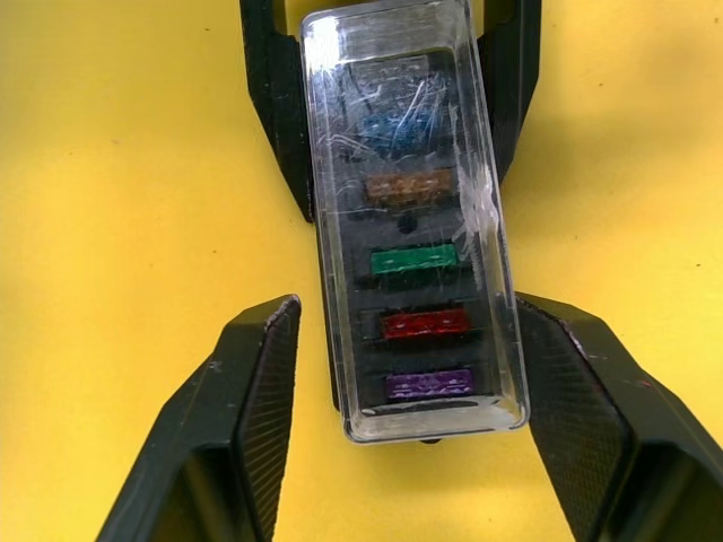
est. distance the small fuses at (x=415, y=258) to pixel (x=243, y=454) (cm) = 5.5
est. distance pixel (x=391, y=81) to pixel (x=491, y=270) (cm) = 5.1
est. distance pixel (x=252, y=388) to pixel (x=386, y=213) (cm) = 5.1
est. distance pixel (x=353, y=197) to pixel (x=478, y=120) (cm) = 3.4
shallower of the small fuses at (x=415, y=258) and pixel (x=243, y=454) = pixel (x=243, y=454)
